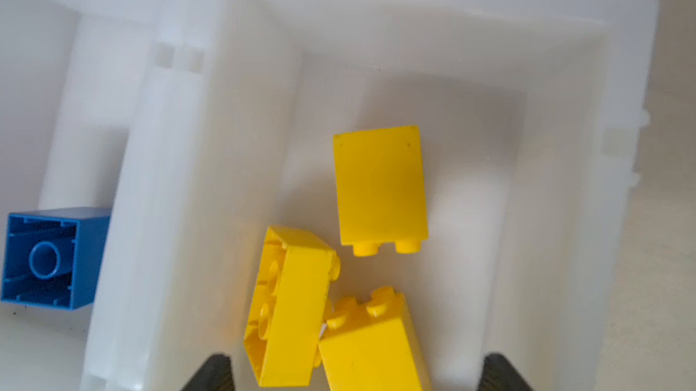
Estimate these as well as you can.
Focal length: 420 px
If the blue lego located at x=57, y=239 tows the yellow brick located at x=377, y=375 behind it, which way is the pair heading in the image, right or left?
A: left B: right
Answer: A
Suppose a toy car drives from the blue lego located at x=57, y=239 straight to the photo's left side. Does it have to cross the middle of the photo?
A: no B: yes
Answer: A
